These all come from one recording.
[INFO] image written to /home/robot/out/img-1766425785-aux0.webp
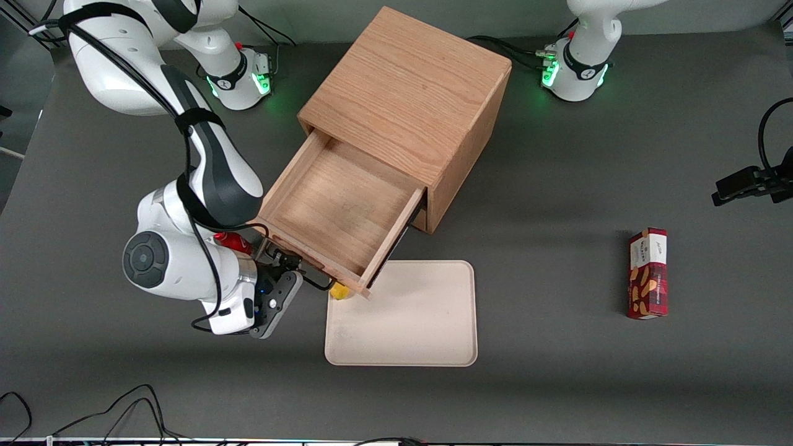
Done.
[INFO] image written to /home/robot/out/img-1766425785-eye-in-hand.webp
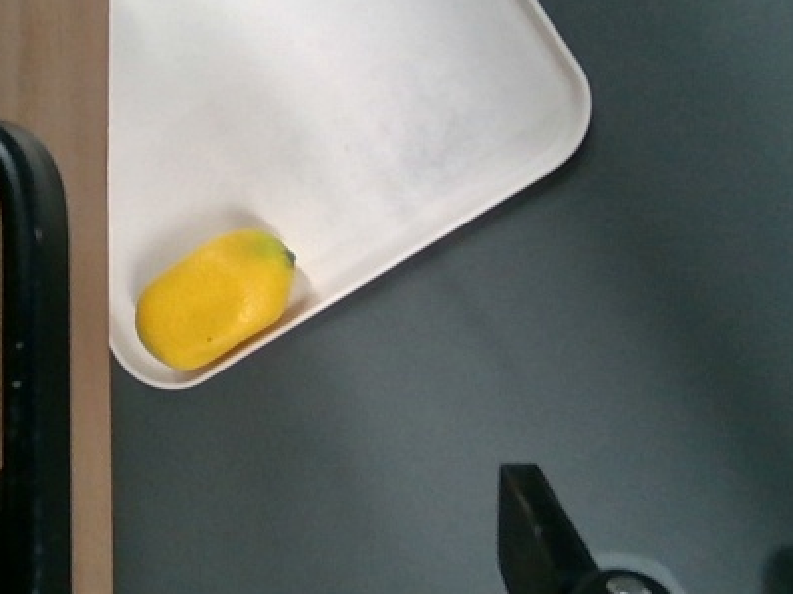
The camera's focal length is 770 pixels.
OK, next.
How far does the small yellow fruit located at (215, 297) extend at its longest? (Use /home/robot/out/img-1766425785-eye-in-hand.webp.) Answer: 8.1 centimeters
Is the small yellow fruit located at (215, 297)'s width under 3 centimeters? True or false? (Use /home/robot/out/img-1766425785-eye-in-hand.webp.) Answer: false
